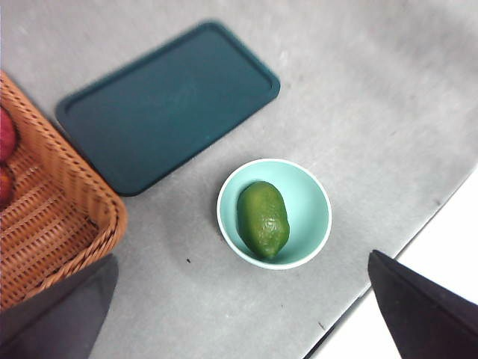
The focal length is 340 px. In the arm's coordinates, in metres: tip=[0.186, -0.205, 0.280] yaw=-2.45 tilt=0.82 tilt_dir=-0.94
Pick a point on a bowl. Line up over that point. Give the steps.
Bowl: pixel (308, 195)
Spot straight below the gripper: (230, 317)
Offset right in the picture ≈ 0.084 m
Offset up in the picture ≈ 0.124 m
Picture right, in the arm's axes = (cos(yaw), sin(yaw)) = (cos(-2.45), sin(-2.45)) = (-0.770, -0.638)
Picture up, in the arm's axes = (-sin(yaw), cos(yaw)) = (0.638, -0.770)
Move = offset right · picture right + offset up · picture up = 0.084 · (-0.770, -0.638) + 0.124 · (0.638, -0.770) = (0.014, -0.149) m
Target = tip + move = (0.186, -0.205) + (0.014, -0.149) = (0.200, -0.354) m
Distance to move = √(0.014² + (-0.149)²) = 0.150 m
Already lined up (within 0.02 m)? 0.150 ≥ 0.02, so no
